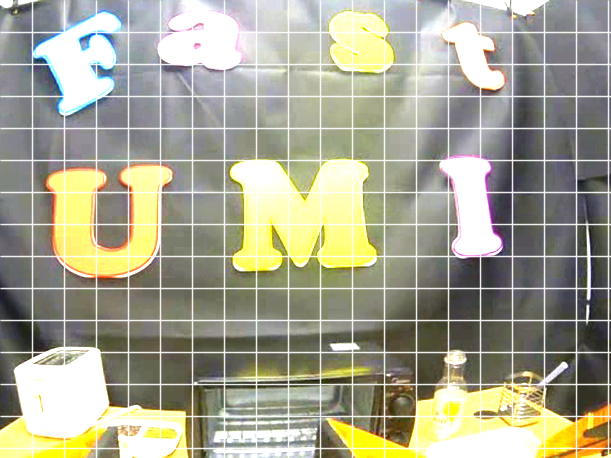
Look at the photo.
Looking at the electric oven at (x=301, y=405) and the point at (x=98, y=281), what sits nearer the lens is the electric oven at (x=301, y=405).
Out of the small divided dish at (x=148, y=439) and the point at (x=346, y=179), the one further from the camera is the point at (x=346, y=179).
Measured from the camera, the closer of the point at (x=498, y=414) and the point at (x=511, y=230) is the point at (x=498, y=414).
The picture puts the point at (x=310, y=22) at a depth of 1048 millimetres.
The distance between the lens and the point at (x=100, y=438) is 113 millimetres.
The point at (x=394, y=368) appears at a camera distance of 565 millimetres.
